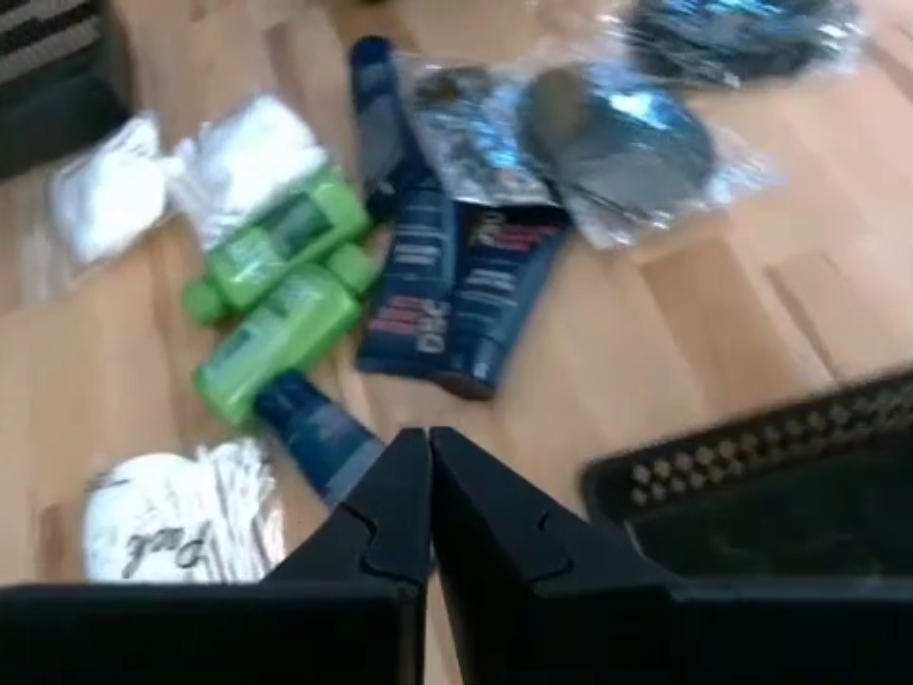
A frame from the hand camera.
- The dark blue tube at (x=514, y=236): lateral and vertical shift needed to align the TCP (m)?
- right: 0.051m / up: 0.004m
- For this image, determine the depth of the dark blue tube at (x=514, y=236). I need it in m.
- approx. 0.276m
